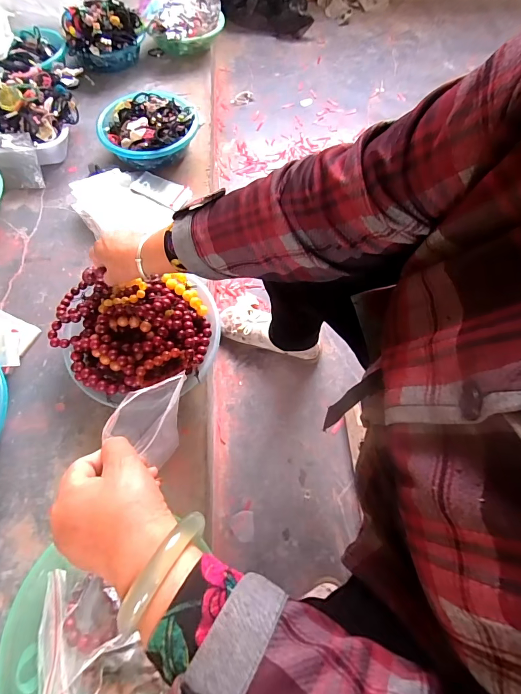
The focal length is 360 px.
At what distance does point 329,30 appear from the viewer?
53.39 inches

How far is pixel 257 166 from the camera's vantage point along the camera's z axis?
105.9cm

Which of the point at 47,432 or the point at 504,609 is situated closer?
the point at 504,609

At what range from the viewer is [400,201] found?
0.814ft

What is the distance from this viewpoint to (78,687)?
1.471 feet

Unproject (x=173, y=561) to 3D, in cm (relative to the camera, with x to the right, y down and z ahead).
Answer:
(-5.7, 12.8, 25.1)

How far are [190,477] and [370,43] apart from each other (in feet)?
5.832

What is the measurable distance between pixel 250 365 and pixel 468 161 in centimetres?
65.4

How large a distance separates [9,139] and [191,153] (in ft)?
1.274

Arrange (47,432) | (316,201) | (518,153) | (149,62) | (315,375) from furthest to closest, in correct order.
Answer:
(149,62) → (315,375) → (47,432) → (316,201) → (518,153)

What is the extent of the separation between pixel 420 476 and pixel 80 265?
668 millimetres

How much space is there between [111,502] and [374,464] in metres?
0.244

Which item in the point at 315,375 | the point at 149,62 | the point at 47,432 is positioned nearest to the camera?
the point at 47,432

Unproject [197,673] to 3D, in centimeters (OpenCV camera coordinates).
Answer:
(-3.7, 16.8, 22.6)

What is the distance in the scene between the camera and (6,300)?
619 millimetres

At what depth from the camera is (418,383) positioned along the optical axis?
0.250 meters

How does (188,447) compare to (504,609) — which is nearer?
(504,609)

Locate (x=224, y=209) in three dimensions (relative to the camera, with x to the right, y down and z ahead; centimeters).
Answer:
(-4.0, -14.7, 35.6)

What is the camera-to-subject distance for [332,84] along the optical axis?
1239 millimetres

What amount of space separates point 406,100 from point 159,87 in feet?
2.938

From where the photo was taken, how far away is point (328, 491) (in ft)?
2.486

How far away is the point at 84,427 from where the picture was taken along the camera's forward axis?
1.853 feet

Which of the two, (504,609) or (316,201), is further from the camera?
(316,201)
